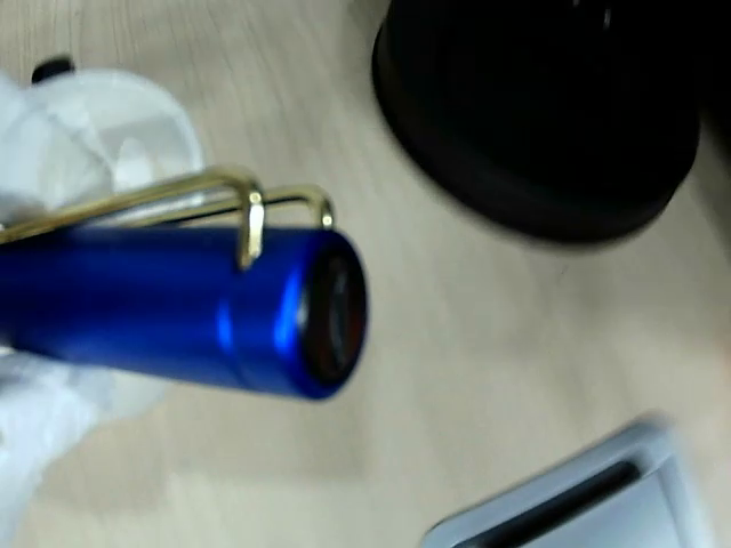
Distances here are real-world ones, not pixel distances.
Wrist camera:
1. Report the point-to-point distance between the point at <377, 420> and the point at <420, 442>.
0.017 m.
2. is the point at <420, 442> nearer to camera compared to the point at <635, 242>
Yep.
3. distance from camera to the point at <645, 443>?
0.249 m.
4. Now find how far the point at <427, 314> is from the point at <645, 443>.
0.103 m.
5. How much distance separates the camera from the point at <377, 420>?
0.234 m.
